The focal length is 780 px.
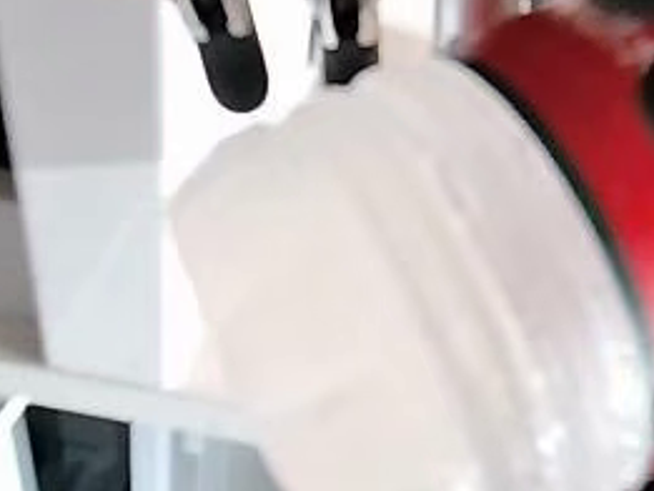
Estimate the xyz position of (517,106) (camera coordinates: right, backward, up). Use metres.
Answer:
(0.021, -0.089, 0.016)

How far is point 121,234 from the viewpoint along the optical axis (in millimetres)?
256

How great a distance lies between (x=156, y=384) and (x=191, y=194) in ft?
0.68

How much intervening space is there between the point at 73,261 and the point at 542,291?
21.0 cm

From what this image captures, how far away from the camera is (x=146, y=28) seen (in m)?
0.22

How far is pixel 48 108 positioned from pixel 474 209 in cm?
18.1

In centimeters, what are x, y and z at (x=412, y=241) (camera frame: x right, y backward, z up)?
(0.9, -8.4, 0.0)

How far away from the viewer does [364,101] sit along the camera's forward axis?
91 mm

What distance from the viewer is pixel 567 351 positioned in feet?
0.27

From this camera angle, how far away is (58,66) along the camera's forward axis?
0.23 metres

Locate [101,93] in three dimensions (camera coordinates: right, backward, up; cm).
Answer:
(-6.0, -23.2, 4.0)

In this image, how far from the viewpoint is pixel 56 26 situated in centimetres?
22.3

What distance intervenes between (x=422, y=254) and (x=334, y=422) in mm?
21

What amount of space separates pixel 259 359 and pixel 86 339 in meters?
0.21

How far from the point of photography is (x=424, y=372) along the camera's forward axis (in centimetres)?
8.2

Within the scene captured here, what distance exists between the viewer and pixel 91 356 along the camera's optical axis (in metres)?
0.29

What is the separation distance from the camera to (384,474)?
8.4 centimetres

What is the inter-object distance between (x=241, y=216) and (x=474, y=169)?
2.6 centimetres
